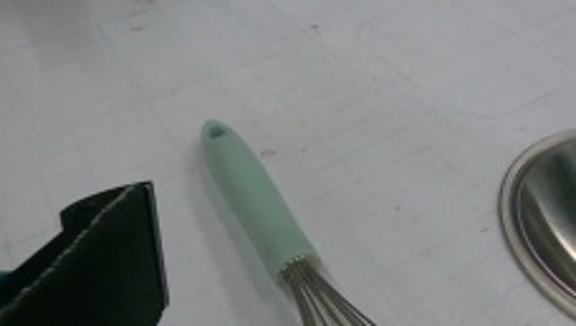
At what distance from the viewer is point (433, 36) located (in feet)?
1.292

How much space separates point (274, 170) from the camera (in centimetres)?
30.4

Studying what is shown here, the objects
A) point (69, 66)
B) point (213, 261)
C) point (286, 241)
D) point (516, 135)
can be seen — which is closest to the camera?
point (286, 241)

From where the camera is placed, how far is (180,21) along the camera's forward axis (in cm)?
44.5

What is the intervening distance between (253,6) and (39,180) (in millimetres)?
220

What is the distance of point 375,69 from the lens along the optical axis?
36.9 cm

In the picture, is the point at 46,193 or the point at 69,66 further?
the point at 69,66

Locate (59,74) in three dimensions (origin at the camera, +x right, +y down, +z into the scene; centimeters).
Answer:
(-15.4, -6.0, 40.2)

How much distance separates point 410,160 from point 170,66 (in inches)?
7.43

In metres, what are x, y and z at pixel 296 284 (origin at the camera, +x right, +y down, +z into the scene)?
(0.004, 0.049, 0.221)

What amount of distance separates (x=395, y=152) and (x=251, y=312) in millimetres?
122

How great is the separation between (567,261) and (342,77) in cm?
19.1

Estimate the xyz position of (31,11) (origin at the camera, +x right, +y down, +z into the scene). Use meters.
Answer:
(-0.205, -0.123, 0.481)

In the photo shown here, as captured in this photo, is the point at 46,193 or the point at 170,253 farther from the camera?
the point at 46,193

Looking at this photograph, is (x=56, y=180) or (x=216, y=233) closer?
(x=216, y=233)

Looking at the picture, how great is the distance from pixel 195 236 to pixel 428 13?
260 millimetres

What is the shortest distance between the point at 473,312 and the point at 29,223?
0.222 metres

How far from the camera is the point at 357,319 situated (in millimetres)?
218

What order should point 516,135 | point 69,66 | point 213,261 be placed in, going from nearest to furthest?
point 213,261
point 516,135
point 69,66

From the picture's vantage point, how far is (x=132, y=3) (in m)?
0.477

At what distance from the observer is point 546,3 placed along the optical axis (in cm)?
41.8

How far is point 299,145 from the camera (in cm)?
31.8

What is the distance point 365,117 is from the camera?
13.01 inches
